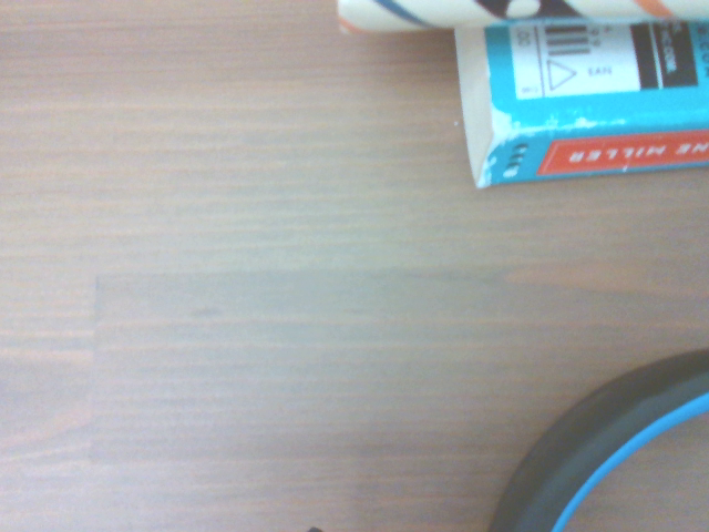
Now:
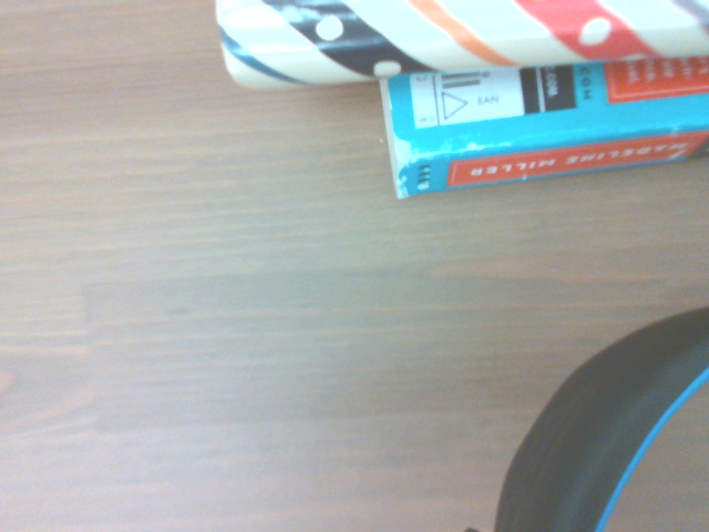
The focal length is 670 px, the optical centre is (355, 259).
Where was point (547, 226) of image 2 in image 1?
[644, 232]
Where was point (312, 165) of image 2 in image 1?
[371, 148]
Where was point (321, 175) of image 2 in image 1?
[381, 160]
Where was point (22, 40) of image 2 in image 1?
out of view
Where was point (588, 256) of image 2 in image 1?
[691, 269]
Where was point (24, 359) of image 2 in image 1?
[5, 364]
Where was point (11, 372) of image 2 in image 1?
out of view
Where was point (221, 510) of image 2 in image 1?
out of view
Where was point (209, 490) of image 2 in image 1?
out of view
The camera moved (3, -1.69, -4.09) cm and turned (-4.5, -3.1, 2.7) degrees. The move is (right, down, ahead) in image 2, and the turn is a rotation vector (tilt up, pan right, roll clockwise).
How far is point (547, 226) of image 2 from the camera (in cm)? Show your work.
Match in image 1: (644, 232)
Lens distortion: small
Without the rotation = (644, 232) rotated by (4.5, 3.1, -2.7) degrees = (687, 163)
Shift in x = 687 - 547 = 140 px
Pixels from centre = 687 - 355 = 332 px
Depth = (focal length * move right - pixels from centre * move ahead) / shift = (670 * 3 - 332 * (-4.09)) / 140 = (2010 - (-1357.88)) / 140 = 3367.88 / 140 = 24.1 cm
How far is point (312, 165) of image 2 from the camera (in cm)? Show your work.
Match in image 1: (371, 148)
Lens distortion: small
Without the rotation = (371, 148) rotated by (4.5, 3.1, -2.7) degrees = (401, 91)
Shift in x = 401 - 312 = 89 px
Pixels from centre = 401 - 355 = 46 px
Depth = (focal length * move right - pixels from centre * move ahead) / shift = (670 * 3 - 46 * (-4.09)) / 89 = (2010 - (-188.14)) / 89 = 2198.14 / 89 = 24.7 cm
